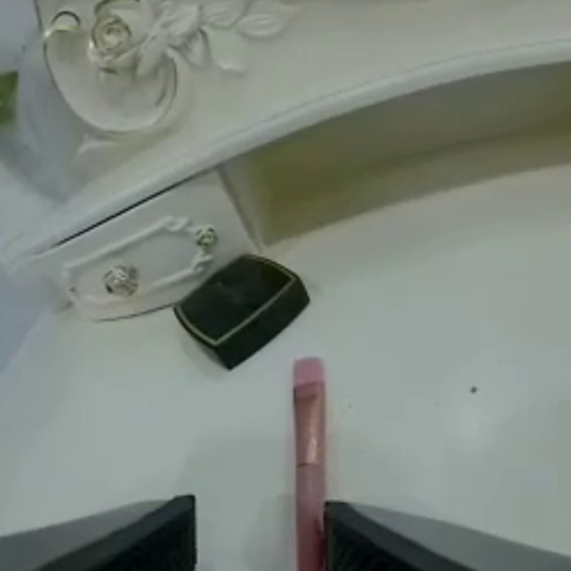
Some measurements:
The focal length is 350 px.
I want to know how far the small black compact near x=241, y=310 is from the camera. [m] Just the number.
0.187
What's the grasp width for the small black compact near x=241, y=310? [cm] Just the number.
6.5
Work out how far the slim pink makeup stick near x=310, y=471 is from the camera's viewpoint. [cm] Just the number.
12.2
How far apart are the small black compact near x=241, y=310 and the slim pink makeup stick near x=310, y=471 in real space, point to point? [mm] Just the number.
95
